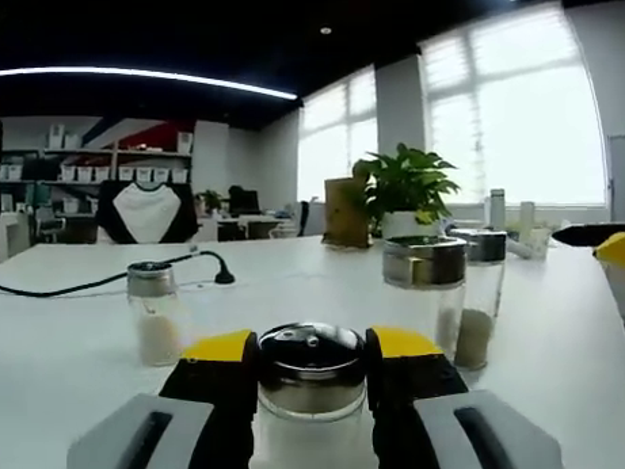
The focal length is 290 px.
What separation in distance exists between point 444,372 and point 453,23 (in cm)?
320.9

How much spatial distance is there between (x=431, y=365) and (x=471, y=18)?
3.146m

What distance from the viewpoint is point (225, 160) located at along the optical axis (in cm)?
512.6

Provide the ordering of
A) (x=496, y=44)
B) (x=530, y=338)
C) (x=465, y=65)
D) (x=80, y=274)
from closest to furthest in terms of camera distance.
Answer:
(x=530, y=338) → (x=80, y=274) → (x=496, y=44) → (x=465, y=65)

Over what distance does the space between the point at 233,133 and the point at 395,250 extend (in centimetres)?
561.9

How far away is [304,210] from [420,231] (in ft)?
4.104

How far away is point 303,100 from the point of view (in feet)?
14.519

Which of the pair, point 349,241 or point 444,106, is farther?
point 444,106

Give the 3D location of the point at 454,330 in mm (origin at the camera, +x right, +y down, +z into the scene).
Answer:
(87, 61, 154)

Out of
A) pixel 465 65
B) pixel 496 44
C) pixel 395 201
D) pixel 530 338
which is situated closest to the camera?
pixel 530 338

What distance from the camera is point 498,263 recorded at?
0.646 feet

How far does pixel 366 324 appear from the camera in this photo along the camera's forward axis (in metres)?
0.337

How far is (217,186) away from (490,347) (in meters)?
5.264

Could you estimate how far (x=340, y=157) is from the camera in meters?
3.813

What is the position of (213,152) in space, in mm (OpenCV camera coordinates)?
(-1863, -1507, 4977)

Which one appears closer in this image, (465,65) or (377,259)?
(377,259)

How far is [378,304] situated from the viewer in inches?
16.40

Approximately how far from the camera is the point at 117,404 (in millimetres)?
145

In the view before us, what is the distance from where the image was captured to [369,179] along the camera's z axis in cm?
100.2

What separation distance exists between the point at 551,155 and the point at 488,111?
0.723 metres

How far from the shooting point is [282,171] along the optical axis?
16.291 ft

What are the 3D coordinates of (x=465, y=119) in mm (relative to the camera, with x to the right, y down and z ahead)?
(1458, -1051, 2268)

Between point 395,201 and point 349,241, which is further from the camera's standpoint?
point 349,241
